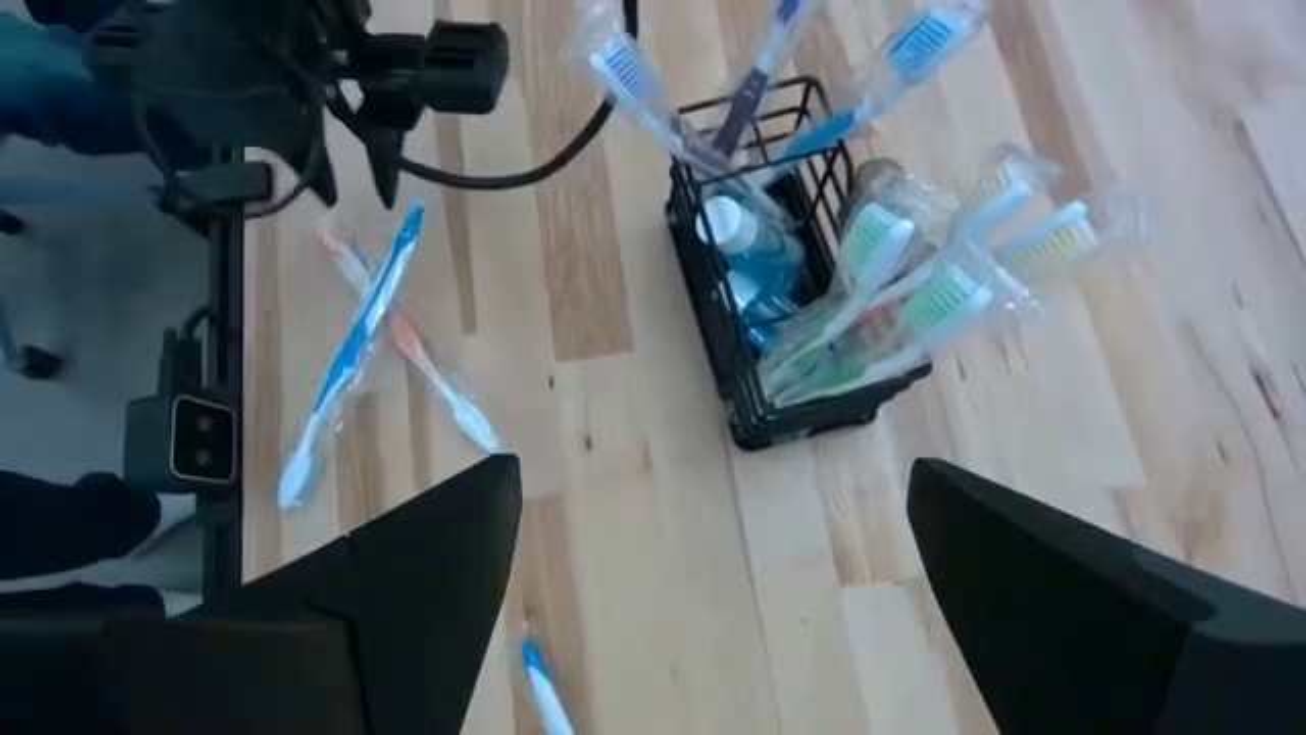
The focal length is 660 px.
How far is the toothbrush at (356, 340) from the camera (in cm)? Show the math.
Physical size ≈ 18.6 cm
Edge pixels: (285, 509), (413, 209)
Size in the image = √((413 − 285)² + (509 − 209)²) = 326 px
Depth = focal length × physical size ÷ size in the image = 660 × 18.6 ÷ 326 = 37.7 cm
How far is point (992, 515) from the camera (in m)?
0.083
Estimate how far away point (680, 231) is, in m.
0.390
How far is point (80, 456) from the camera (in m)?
1.245
